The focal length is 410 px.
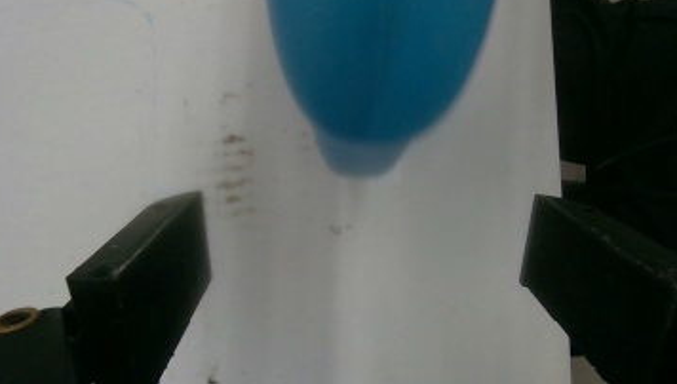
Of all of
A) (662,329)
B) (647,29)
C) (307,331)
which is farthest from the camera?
(647,29)

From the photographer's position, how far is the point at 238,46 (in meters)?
0.313

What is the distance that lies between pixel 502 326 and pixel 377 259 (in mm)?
100

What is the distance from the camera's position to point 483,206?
300mm

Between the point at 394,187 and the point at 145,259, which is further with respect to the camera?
the point at 394,187

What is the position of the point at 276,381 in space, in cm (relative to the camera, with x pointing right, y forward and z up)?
(-4.5, 29.3, -13.7)

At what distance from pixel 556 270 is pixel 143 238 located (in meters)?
0.086

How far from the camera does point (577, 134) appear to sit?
1.390 feet

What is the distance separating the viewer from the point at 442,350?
0.292 m

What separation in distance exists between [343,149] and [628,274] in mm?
242

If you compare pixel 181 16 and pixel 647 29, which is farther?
pixel 647 29

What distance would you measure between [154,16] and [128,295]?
1.024 feet

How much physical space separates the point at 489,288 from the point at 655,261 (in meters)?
0.239

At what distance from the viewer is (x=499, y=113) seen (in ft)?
0.999

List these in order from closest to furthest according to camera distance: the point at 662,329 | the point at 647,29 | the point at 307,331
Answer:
the point at 662,329 → the point at 307,331 → the point at 647,29

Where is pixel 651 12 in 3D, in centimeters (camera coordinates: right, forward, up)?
(30.7, 41.7, 17.7)

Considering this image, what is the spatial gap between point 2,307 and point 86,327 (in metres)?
0.328

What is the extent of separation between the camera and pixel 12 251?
0.306 m

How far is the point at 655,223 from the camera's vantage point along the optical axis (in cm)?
39.6

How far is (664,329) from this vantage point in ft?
0.215

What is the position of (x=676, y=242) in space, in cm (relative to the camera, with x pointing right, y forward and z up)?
(31.4, 39.1, -4.7)

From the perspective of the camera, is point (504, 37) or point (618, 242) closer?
point (618, 242)

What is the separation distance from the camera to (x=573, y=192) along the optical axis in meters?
0.432
